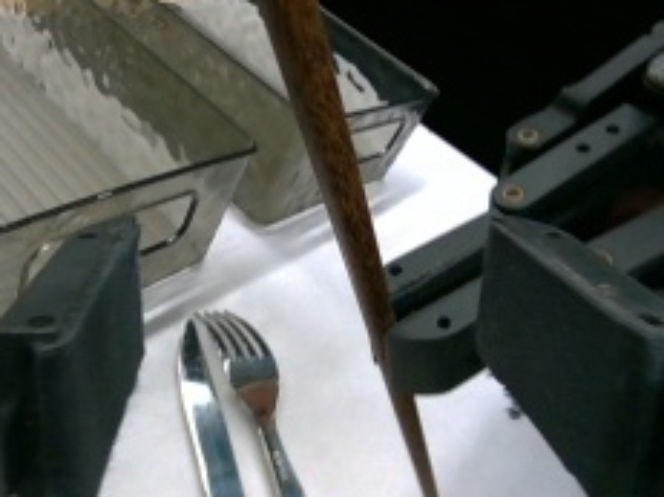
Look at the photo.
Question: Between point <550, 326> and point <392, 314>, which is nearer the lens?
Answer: point <550, 326>

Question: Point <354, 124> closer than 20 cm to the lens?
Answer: no

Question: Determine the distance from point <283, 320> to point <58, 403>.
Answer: about 25.4 cm

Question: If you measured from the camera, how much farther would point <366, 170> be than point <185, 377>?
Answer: about 15.9 cm

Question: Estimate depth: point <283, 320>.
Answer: about 32.0 cm

